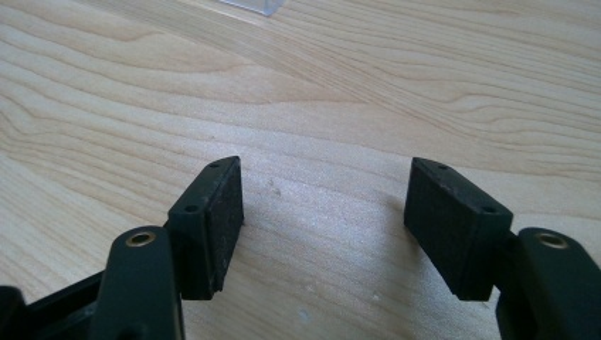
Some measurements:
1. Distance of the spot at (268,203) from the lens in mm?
113 mm.
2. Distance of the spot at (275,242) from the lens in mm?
106 mm.
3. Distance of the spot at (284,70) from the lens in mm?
145 mm.
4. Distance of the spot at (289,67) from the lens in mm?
146 mm.
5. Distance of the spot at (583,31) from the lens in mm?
160 mm.
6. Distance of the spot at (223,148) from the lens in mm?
124 mm.
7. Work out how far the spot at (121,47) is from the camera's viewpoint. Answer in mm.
151 mm.
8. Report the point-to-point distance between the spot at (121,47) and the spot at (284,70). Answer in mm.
82 mm.
